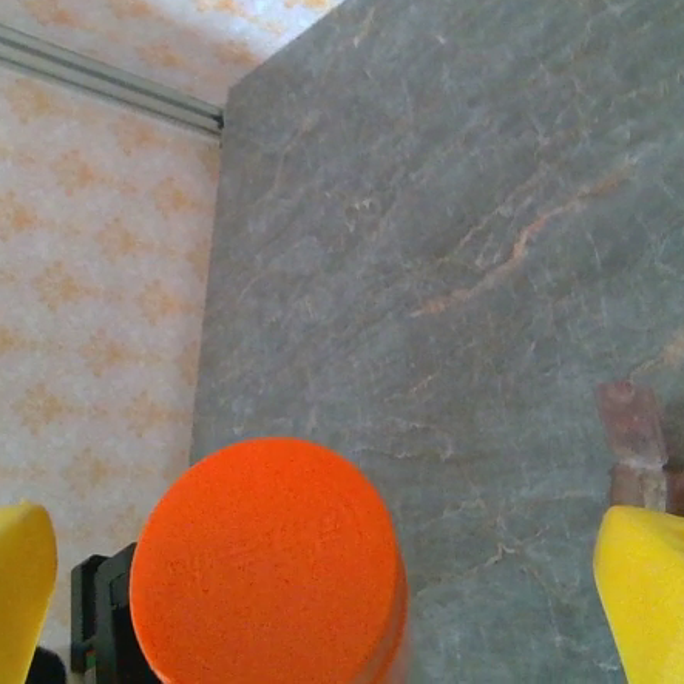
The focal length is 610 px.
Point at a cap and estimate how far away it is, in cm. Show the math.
Pixel: (264, 561)
Edge pixels: (132, 560), (402, 560)
Span in the image = 402 - 132 = 270 px
Real span ~ 5.0 cm
Depth = focal length * real span / span in the image = 610 * 5.0 / 270 = 11.3 cm
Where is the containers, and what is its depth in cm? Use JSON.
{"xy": [666, 477], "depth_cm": 26.6}
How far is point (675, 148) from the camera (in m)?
0.306
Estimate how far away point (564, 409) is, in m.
0.335
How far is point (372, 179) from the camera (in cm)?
50.5
